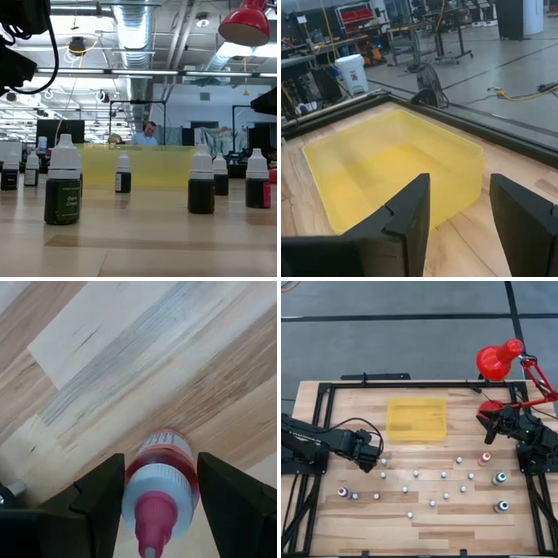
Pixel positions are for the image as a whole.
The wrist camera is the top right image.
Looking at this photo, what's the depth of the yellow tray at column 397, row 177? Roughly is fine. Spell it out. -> forty centimetres
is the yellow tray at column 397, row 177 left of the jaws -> yes
